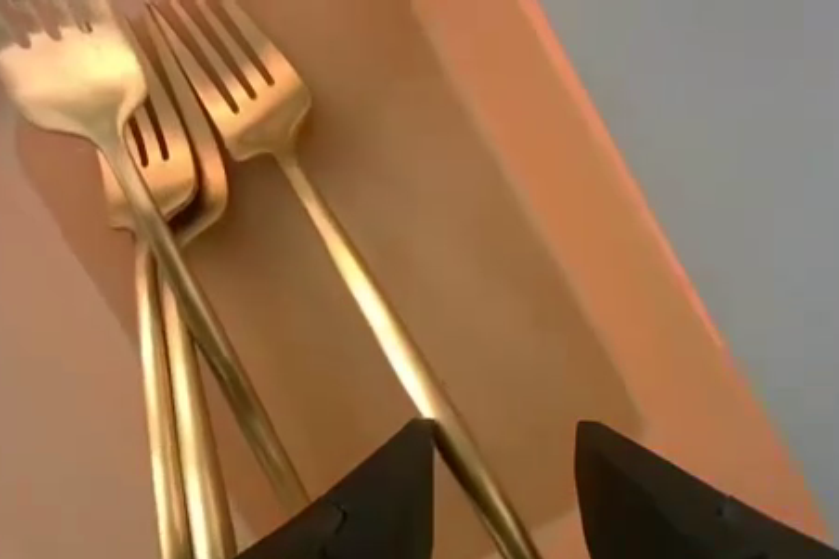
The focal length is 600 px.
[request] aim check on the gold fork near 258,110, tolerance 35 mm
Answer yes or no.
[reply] No.
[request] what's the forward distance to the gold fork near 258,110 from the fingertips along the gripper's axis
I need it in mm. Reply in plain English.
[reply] That'd be 49 mm.
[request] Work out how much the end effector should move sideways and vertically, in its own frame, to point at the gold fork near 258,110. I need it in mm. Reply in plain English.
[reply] It's 54 mm to the left and 58 mm up in the gripper's frame.
